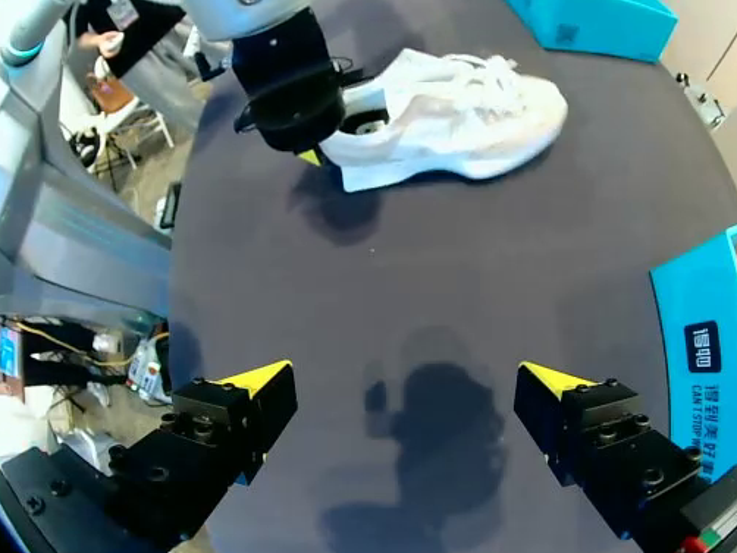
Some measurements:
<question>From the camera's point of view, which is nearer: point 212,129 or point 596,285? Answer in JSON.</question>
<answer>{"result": "point 596,285"}</answer>
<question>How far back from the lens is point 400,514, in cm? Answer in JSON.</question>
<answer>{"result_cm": 26.8}</answer>
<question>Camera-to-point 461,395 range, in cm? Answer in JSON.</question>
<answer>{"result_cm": 28.6}</answer>
